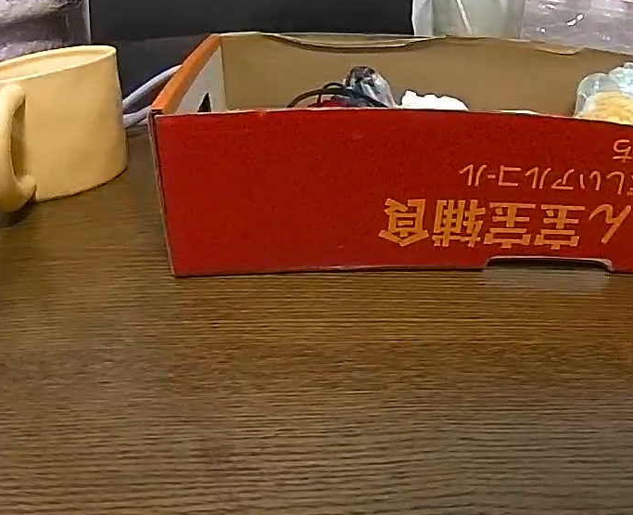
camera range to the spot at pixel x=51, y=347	0.242 m
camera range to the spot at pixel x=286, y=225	0.275 m
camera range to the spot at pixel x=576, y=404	0.209 m
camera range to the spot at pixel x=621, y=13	0.563 m
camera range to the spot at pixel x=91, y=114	0.377 m
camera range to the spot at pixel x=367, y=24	0.519 m
